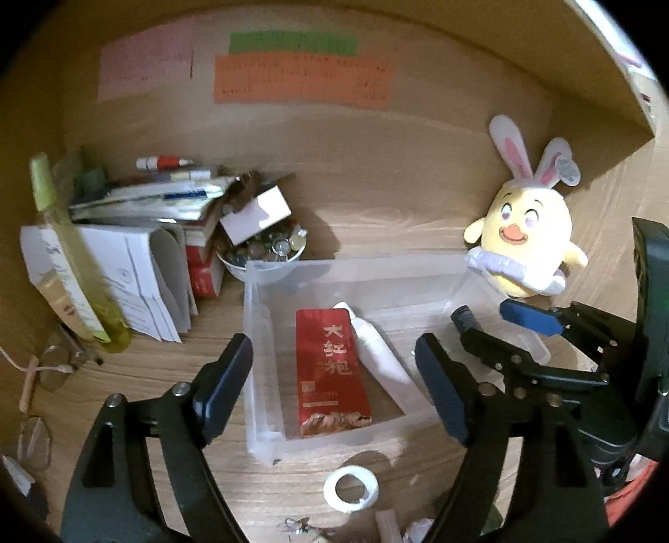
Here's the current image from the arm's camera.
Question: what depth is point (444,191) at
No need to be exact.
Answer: It's about 36 cm away.

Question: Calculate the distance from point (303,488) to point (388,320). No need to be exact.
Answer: It comes to 20 cm.

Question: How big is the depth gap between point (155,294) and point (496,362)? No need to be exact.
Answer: I'd say 6 cm.

